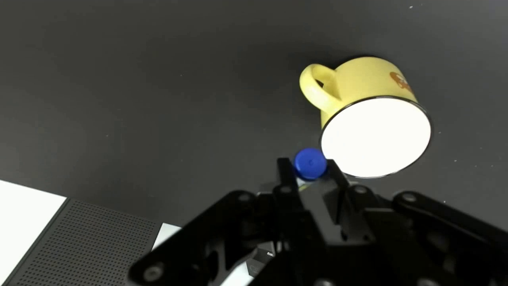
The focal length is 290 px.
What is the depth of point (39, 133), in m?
0.443
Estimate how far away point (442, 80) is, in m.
0.309
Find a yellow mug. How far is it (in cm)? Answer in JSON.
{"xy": [376, 132], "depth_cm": 25.7}
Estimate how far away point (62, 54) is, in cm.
34.7
